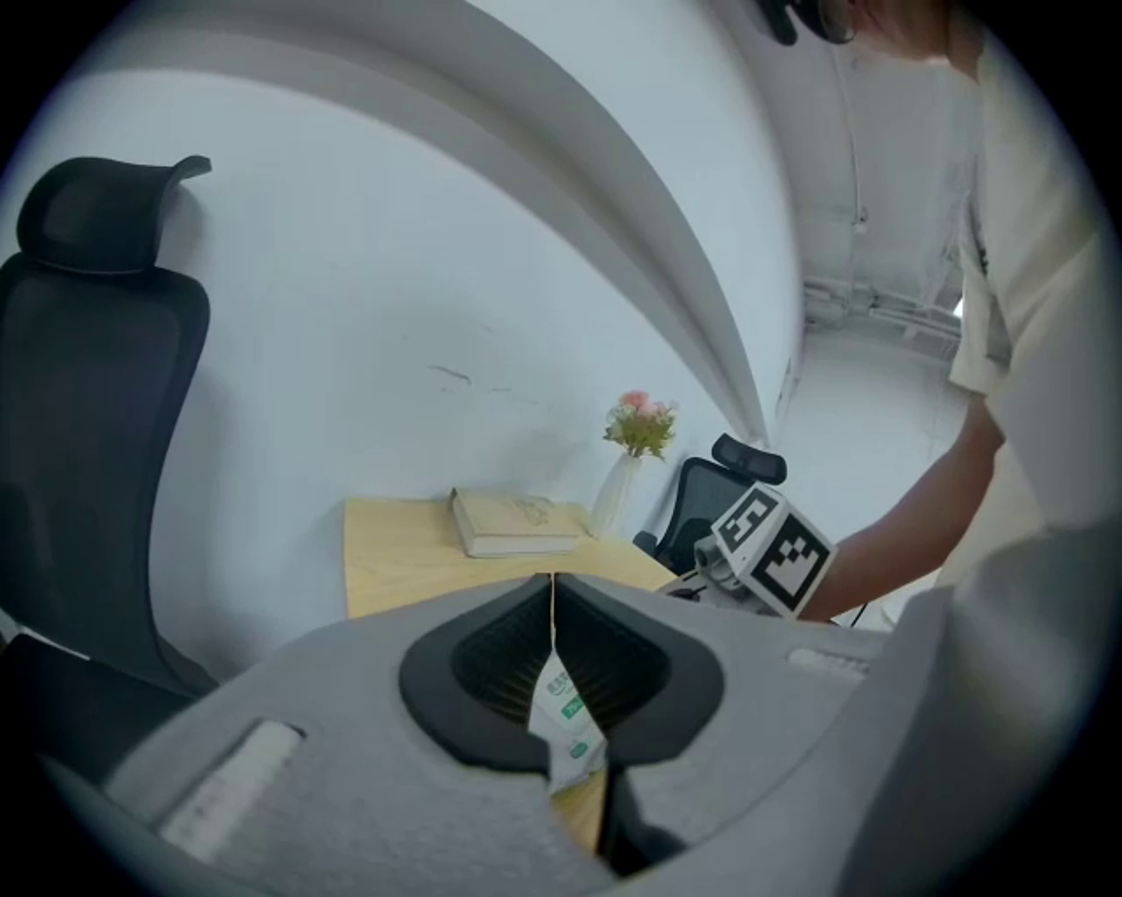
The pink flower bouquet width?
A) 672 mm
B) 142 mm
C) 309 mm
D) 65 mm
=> B
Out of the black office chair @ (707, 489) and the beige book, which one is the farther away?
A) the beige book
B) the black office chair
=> B
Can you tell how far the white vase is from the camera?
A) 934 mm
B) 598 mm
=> B
